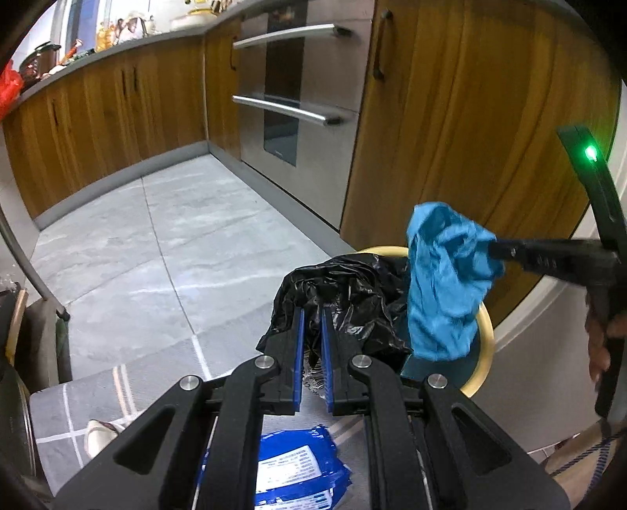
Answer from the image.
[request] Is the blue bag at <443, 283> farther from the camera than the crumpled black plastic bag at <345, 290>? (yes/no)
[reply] yes
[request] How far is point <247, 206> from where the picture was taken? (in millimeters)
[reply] 891 millimeters
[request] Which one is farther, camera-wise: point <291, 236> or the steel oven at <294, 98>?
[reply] point <291, 236>
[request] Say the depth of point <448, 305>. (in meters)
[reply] 0.170 meters
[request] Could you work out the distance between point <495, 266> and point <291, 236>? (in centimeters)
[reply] 64.9 centimeters
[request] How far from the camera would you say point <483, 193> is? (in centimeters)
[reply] 29.6 centimeters
